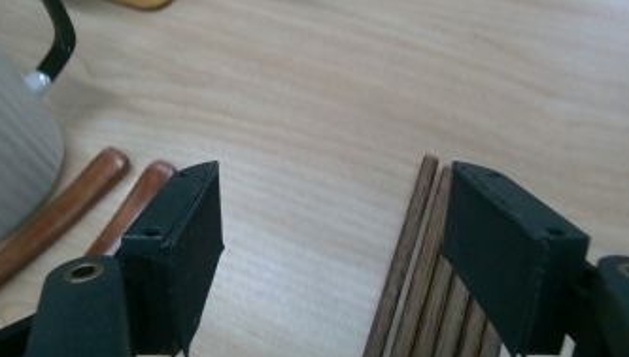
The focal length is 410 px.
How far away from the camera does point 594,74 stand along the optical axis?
21.4 centimetres

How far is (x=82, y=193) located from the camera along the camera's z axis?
0.578 ft

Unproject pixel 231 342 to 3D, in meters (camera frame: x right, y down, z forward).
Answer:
(-0.030, 0.060, 0.150)

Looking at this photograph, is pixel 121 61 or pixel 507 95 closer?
pixel 507 95

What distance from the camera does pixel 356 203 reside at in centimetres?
17.9

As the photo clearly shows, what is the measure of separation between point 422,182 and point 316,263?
5.7cm

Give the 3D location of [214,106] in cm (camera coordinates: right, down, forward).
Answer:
(-5.2, -3.7, 20.9)

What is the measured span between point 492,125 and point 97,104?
20.2 cm

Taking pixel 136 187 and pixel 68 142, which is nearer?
pixel 136 187

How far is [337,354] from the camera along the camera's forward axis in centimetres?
14.8

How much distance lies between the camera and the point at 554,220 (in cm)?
7.5

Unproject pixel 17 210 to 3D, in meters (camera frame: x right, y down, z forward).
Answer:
(-0.124, 0.014, 0.166)

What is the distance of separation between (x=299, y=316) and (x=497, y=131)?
12.6 centimetres

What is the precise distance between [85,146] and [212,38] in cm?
9.4

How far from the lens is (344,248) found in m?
0.168

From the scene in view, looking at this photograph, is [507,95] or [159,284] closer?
[159,284]

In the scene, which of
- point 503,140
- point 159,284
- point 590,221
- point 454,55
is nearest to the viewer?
point 159,284

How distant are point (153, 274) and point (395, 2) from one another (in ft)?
0.765

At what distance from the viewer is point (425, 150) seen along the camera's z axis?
7.57 inches

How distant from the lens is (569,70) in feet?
0.709

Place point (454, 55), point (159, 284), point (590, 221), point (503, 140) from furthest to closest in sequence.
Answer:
point (454, 55) > point (503, 140) > point (590, 221) > point (159, 284)

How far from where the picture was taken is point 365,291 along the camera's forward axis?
159 mm

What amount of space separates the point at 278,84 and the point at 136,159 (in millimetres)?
82
